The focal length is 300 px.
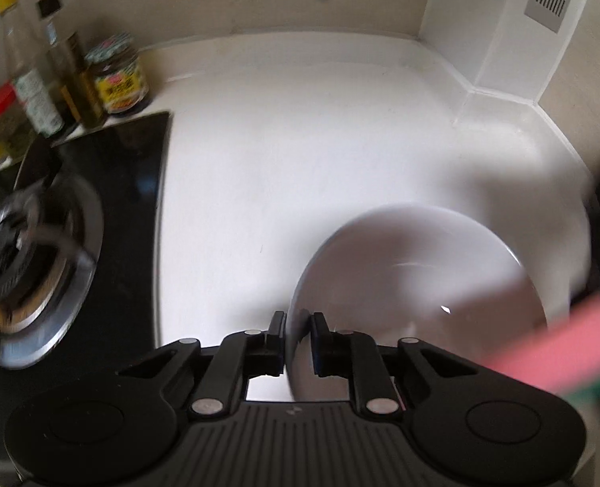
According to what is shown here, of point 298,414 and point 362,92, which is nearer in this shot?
point 298,414

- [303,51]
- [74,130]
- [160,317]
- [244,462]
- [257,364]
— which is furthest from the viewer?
[303,51]

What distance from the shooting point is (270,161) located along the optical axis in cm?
27.0

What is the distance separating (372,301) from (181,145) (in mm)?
235

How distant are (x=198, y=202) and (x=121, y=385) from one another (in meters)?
0.20

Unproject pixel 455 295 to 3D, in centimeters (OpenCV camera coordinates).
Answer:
(10.4, 3.4, 17.8)

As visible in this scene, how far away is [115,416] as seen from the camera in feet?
0.16

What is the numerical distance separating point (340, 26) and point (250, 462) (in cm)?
45.5

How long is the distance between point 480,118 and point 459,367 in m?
0.39

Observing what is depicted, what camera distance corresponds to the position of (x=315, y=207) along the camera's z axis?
0.813 ft

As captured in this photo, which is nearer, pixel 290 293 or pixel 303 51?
pixel 290 293

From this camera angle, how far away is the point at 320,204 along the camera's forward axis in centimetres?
24.9

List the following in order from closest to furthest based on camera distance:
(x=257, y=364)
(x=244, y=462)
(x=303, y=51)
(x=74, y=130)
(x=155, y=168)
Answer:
1. (x=244, y=462)
2. (x=257, y=364)
3. (x=155, y=168)
4. (x=74, y=130)
5. (x=303, y=51)

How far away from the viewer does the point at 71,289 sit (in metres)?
0.19

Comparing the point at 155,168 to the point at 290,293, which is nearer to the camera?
the point at 290,293

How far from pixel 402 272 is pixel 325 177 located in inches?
4.70

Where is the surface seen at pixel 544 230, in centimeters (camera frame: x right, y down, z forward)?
(28.3, -1.7, 25.9)

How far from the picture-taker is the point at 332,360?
0.10 metres

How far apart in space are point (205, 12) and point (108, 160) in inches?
8.83

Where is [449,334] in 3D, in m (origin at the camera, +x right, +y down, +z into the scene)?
(0.102, 0.061, 0.179)

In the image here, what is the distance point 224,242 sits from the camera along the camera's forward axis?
0.23m

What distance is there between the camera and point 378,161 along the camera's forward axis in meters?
0.28

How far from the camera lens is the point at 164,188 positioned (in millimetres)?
249
